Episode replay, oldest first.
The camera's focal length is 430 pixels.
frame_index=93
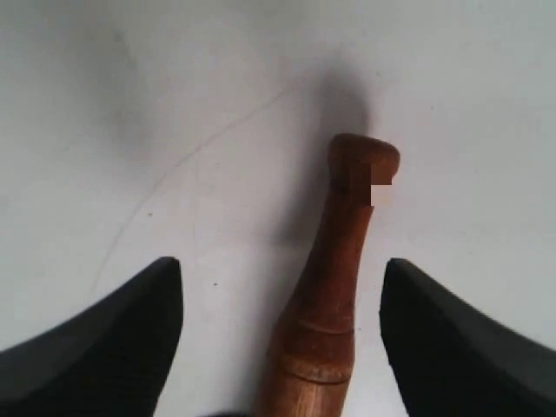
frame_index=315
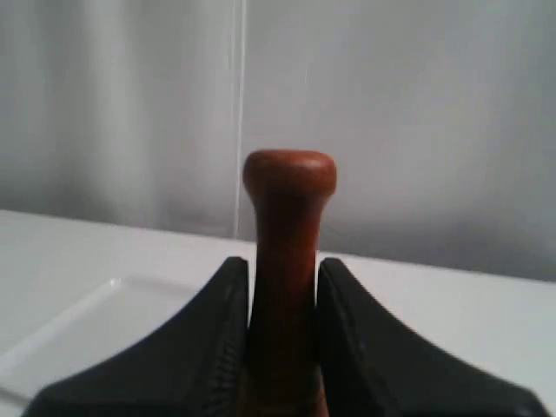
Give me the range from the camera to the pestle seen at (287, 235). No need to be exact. About 11cm
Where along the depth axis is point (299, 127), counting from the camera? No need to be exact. About 68cm
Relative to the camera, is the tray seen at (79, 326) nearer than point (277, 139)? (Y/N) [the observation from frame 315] Y
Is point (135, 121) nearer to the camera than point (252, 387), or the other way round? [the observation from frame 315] Point (252, 387)
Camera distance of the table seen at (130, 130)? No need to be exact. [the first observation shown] About 16cm
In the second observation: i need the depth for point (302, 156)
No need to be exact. About 10cm
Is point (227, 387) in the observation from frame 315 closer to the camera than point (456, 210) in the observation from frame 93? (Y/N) Y
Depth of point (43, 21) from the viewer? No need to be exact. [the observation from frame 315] About 68cm
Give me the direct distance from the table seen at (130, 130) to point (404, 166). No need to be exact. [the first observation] About 10cm
